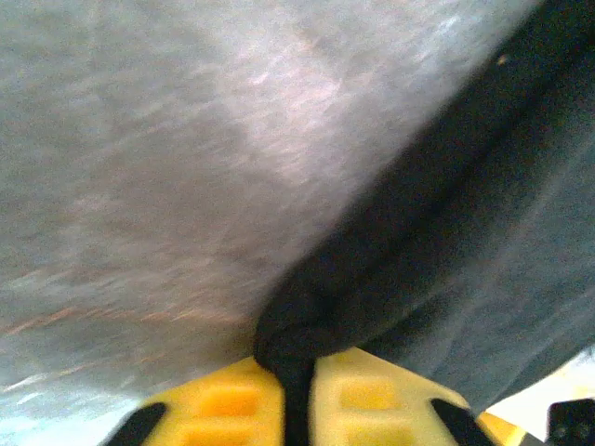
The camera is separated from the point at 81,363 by 2.6 inches.
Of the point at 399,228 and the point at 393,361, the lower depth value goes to the point at 399,228.
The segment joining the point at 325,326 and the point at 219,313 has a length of 0.9 inches.
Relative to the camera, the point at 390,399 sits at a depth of 2.7 inches.
